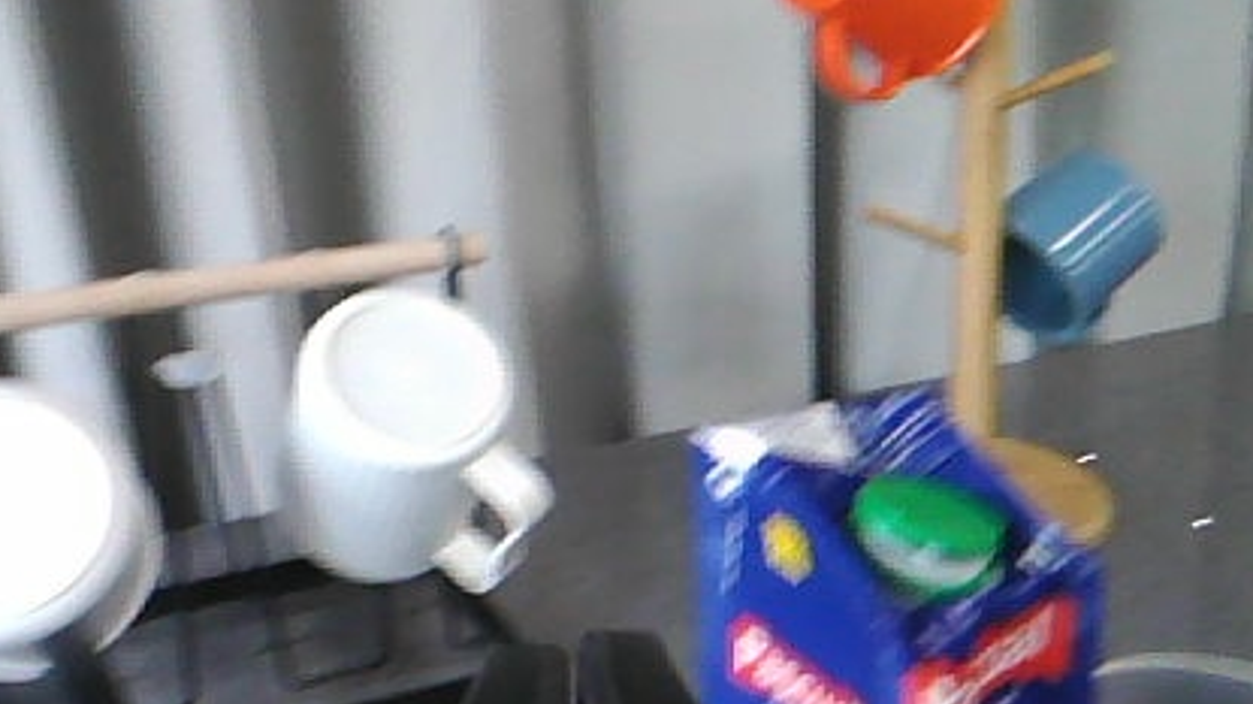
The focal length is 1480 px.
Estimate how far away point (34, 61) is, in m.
0.63
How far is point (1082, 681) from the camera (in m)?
0.32
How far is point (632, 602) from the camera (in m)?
0.67
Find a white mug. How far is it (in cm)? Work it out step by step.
Position in the image: (400, 409)
Endpoints: (288, 427), (507, 445)
Apparent span = sqrt((507 - 288)**2 + (445 - 427)**2) = 220 px
Physical span ~ 7.8 cm
Distance from the camera = focal length * physical span / apparent span = 1480 * 7.8 / 220 = 52.5 cm
